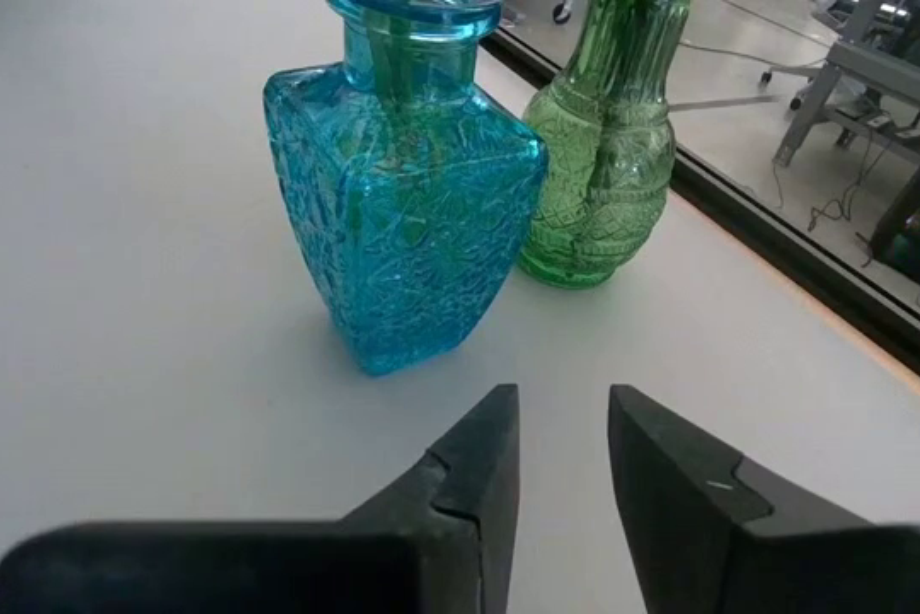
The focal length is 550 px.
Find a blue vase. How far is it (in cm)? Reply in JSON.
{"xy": [413, 164], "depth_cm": 13.9}
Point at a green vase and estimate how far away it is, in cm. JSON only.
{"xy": [598, 113], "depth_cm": 20.8}
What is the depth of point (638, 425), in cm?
8.6
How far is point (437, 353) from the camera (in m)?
0.211
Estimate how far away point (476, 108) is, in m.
0.151
